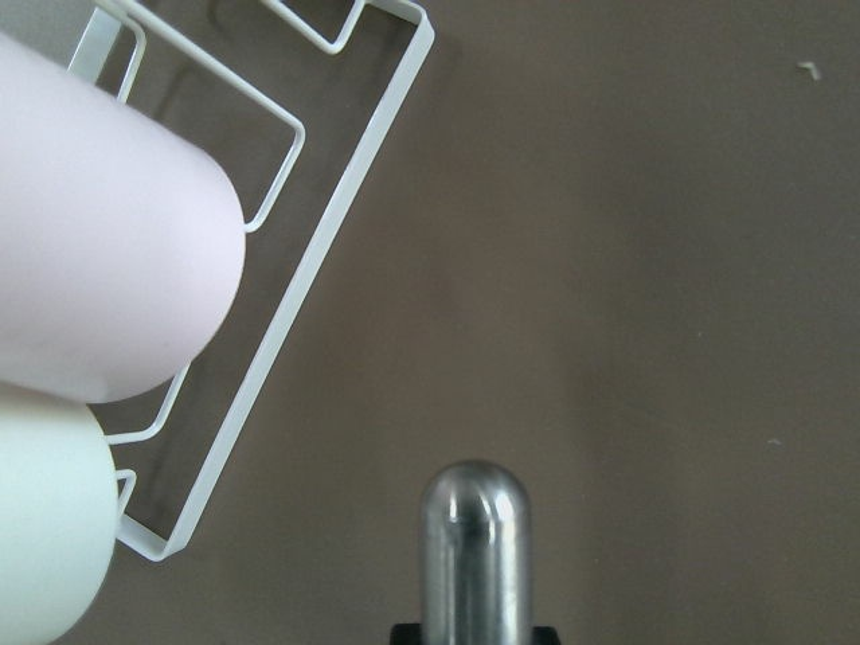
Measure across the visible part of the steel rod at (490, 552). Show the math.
True size ≈ 2.0 cm
Endpoints: (422, 552), (528, 552)
Apparent size = 528 − 422 = 106 px
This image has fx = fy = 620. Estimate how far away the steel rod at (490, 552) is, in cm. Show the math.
Distance from the camera = focal length × true size / apparent size = 620 × 2.0 / 106 = 11.7 cm
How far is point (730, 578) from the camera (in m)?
0.204
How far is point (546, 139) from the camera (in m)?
0.223
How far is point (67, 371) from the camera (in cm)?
13.5
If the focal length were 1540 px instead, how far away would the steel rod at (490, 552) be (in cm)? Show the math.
Distance from the camera = focal length × true size / apparent size = 1540 × 2.0 / 106 = 29.1 cm
